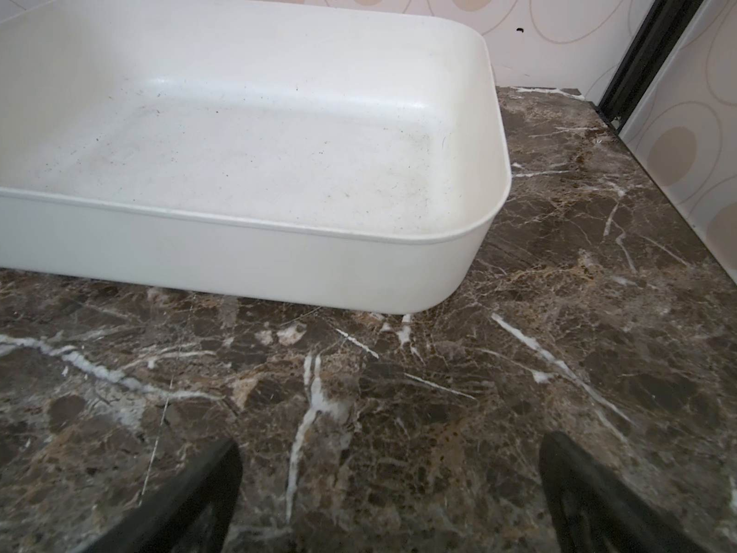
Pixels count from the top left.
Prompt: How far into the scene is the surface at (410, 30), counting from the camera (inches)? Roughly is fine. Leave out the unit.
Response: 11

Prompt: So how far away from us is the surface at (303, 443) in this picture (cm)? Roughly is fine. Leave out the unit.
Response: 15

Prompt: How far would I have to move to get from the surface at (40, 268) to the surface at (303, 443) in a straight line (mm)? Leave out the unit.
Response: 174

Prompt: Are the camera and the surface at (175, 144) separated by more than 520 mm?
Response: nope

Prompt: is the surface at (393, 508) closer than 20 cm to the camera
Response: yep

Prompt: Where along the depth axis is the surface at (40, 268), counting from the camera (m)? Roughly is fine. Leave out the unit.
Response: 0.19

